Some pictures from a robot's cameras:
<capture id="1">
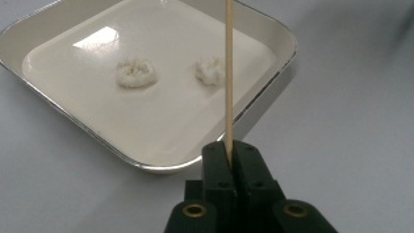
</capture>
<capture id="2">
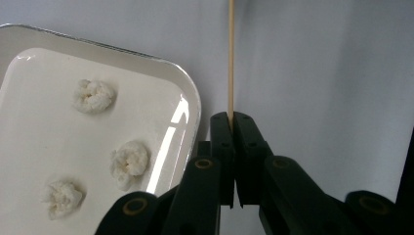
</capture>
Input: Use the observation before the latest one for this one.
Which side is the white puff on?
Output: left
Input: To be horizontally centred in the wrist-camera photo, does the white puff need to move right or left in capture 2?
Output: right
